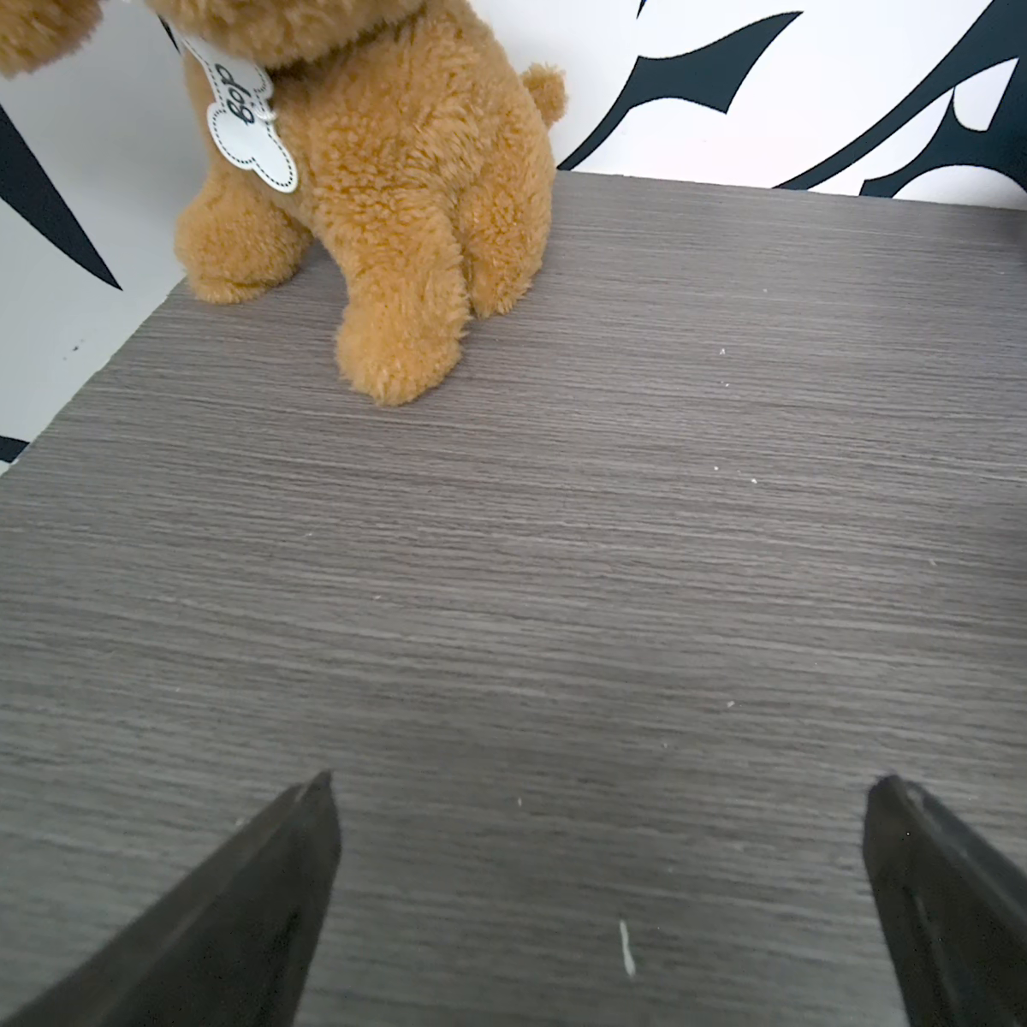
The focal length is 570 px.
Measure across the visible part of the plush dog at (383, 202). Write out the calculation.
Actual span ≈ 15.9 cm
Opposite edges: (192, 202), (550, 202)
Apparent span = 550 - 192 = 358 px
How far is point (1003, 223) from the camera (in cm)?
35.5
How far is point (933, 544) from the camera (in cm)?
20.1
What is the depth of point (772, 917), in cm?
13.2
